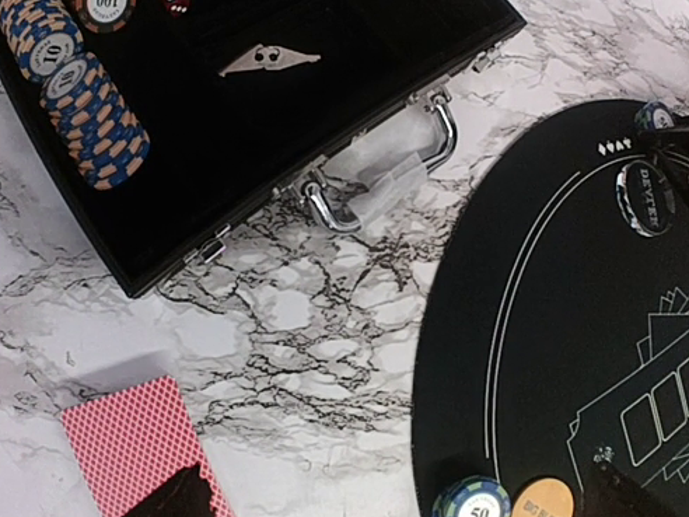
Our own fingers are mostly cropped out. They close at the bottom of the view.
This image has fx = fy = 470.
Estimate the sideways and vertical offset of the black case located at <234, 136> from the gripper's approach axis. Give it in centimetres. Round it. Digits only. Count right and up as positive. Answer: [-8, 4]
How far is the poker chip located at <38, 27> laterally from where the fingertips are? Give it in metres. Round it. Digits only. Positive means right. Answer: -0.19
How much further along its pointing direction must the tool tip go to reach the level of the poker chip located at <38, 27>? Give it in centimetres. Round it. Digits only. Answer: 15
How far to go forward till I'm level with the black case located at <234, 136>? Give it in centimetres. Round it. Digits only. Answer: 17
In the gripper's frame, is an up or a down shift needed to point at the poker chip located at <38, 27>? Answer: up
